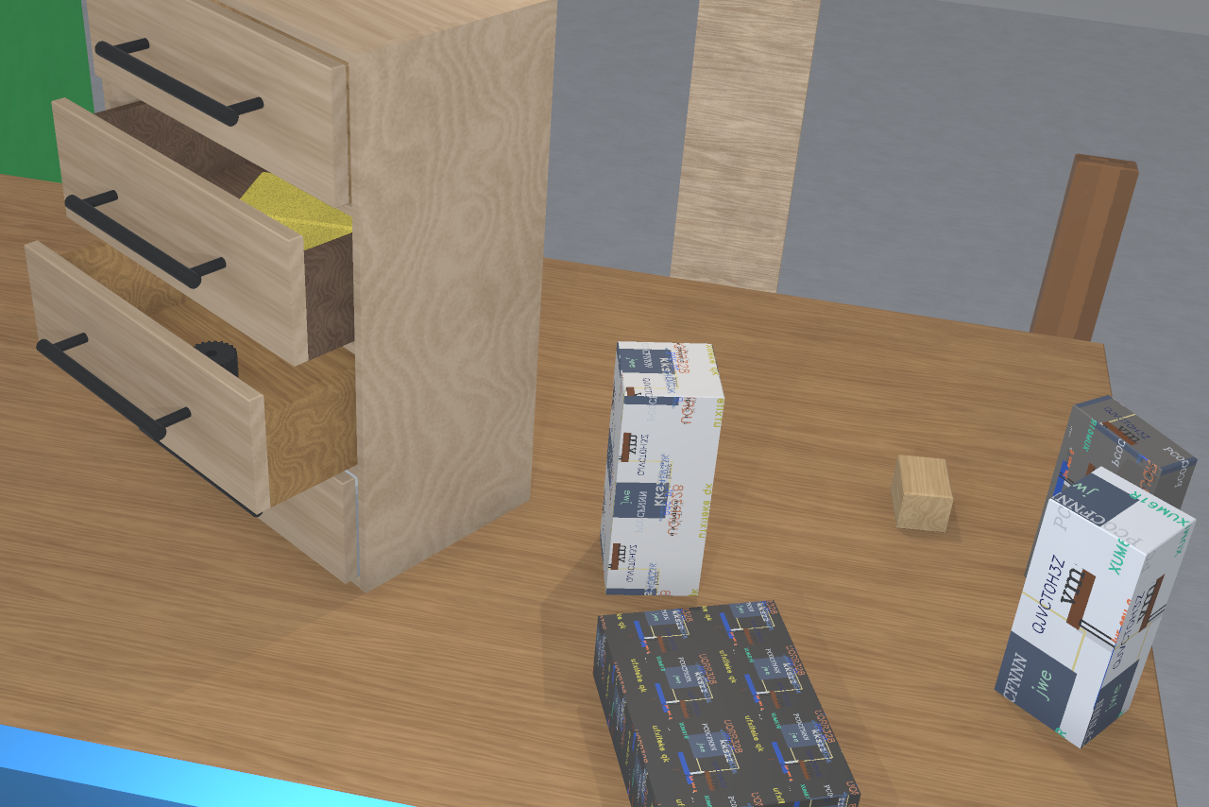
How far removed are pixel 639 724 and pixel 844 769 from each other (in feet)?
0.451

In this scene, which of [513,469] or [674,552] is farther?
[513,469]

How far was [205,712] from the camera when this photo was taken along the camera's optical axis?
43.15 inches

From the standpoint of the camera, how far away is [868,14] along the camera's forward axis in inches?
204.93

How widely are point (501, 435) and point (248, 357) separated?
0.708 feet

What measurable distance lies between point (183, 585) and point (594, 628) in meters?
0.321

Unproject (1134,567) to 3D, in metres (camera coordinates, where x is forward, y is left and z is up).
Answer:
(1.036, -0.354, -0.110)

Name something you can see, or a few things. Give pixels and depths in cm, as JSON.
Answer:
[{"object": "box", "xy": [659, 467], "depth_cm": 116.3}]

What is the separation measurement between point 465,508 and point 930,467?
40.5 cm

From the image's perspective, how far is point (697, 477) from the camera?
3.841 ft

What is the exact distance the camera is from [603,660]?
1114 millimetres

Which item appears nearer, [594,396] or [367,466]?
[367,466]

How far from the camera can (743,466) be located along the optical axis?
4.561ft

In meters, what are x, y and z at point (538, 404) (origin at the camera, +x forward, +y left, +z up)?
(1.449, 0.061, -0.001)

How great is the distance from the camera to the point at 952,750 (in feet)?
3.662

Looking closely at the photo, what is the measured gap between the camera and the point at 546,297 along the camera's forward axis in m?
1.617

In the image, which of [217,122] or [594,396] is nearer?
[217,122]

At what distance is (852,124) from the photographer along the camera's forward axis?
4.419 meters
